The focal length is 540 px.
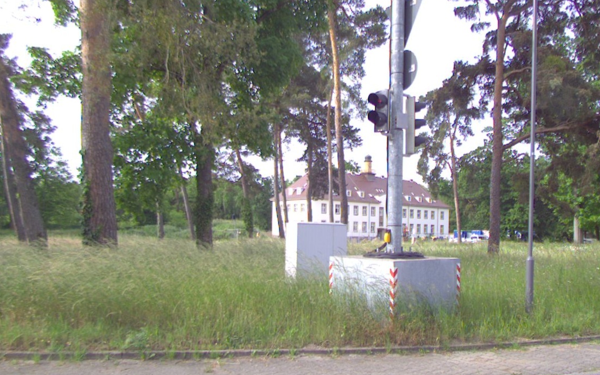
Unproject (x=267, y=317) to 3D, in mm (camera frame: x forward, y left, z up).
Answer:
(7041, 422, -1643)

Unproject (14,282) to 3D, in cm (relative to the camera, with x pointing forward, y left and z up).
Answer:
(694, 359, -117)

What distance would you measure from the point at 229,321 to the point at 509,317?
407cm

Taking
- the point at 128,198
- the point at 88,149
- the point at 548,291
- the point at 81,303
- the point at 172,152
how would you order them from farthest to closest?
the point at 128,198 > the point at 172,152 > the point at 88,149 > the point at 548,291 > the point at 81,303

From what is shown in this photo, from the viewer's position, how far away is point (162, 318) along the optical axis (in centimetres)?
692

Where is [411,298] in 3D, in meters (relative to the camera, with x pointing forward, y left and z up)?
(7.15, -1.50, -1.44)

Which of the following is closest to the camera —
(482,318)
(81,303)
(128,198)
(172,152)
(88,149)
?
(81,303)

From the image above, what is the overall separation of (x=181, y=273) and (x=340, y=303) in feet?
9.31

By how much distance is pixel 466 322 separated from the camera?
730cm

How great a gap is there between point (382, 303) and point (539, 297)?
282cm

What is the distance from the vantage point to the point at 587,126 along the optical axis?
794 inches

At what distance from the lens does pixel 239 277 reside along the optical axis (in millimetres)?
7829

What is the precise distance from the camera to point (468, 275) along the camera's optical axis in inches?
375

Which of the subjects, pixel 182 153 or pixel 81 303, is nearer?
pixel 81 303

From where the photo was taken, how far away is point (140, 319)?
6.87 metres

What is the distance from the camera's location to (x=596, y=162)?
17245 millimetres

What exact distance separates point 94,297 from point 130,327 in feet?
1.94

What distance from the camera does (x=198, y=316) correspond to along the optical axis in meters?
6.90

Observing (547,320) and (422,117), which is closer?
(547,320)

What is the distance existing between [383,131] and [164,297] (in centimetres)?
383

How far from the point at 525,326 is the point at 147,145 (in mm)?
16193

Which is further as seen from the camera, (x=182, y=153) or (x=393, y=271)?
(x=182, y=153)

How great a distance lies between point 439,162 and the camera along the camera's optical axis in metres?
73.6
